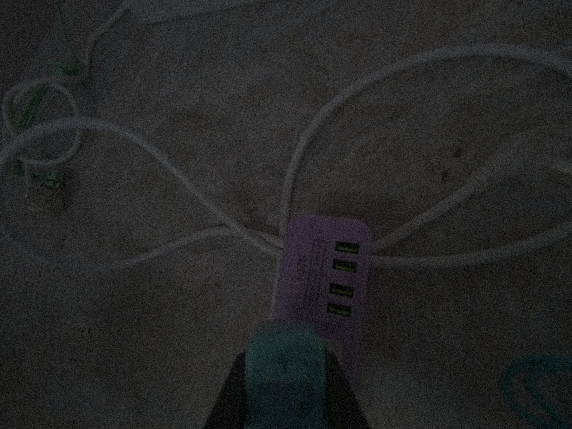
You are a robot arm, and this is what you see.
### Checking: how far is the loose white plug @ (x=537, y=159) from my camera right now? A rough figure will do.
13cm

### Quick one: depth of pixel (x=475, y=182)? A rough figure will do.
15cm

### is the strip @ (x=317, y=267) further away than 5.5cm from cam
Yes

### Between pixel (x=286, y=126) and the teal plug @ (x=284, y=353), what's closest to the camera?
The teal plug @ (x=284, y=353)

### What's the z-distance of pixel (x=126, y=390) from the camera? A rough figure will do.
19cm

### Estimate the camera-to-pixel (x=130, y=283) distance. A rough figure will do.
22cm

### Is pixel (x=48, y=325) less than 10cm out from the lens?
No

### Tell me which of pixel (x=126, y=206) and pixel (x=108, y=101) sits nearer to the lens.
Pixel (x=126, y=206)

